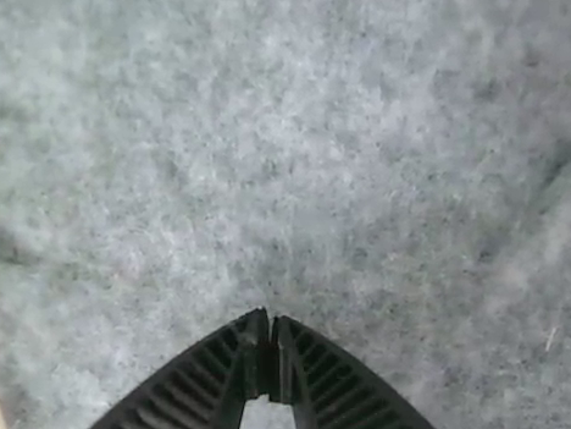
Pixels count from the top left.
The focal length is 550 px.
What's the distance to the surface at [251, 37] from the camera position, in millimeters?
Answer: 123 millimeters
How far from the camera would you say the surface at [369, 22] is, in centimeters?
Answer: 12.2 centimeters
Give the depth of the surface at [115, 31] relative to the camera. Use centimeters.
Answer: 12.4 centimeters
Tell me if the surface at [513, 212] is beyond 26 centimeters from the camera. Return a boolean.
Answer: false
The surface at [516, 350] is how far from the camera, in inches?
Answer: 4.9 inches
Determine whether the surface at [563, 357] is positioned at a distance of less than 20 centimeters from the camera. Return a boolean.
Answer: true
